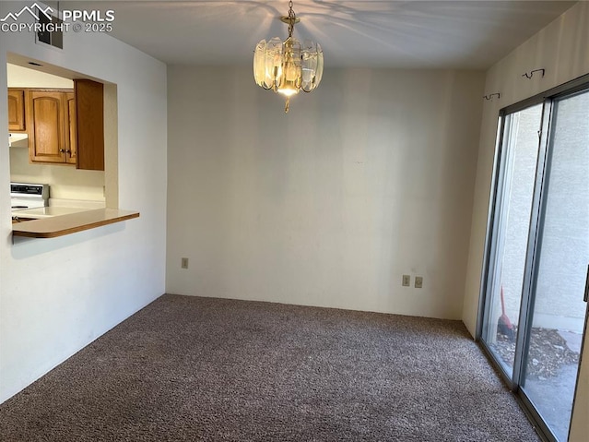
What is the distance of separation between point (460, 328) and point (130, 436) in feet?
9.92

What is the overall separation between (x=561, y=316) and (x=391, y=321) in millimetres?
1855

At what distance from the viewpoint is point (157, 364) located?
9.90 ft

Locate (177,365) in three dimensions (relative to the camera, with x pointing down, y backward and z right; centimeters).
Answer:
(104, -302, -84)

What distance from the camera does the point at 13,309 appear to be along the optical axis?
2484 millimetres

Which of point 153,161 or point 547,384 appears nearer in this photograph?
point 547,384

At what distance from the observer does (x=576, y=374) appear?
212 cm

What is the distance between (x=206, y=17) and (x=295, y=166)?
5.93 ft

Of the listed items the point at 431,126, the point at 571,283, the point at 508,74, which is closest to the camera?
the point at 571,283

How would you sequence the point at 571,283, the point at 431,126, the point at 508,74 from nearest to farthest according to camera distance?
the point at 571,283, the point at 508,74, the point at 431,126

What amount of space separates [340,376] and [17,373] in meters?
2.08

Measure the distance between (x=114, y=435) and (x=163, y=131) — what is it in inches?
116

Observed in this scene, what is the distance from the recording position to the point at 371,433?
7.77 feet

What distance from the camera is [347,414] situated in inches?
99.8

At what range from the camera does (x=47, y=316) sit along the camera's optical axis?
2.80m

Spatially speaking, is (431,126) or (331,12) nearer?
(331,12)

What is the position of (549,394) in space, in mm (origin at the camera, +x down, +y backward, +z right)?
(1025, -2482, 1511)

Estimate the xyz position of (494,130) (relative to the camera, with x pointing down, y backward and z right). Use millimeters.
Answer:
(-759, -3521, 1679)

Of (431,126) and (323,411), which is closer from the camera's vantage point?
(323,411)

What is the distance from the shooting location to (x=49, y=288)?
2.79 m

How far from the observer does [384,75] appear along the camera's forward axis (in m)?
4.03

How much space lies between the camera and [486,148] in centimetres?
373

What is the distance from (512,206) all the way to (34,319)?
11.3 ft
